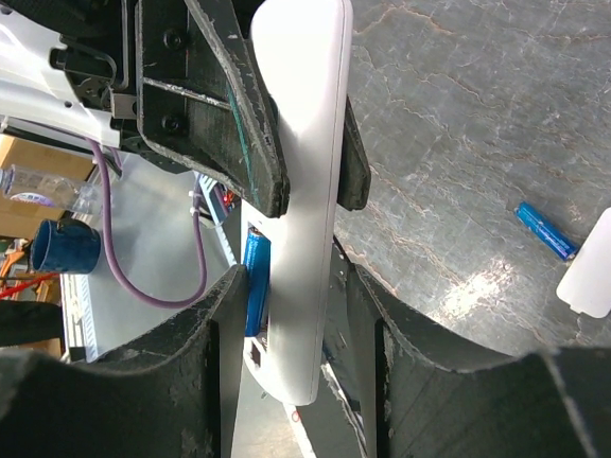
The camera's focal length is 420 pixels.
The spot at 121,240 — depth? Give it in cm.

67.9 centimetres

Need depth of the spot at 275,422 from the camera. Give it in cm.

37.8 centimetres

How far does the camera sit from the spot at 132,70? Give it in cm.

16.0 centimetres

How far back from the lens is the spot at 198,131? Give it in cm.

15.0 centimetres

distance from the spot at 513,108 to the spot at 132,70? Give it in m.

0.245 metres

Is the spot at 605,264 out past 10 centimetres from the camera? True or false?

true

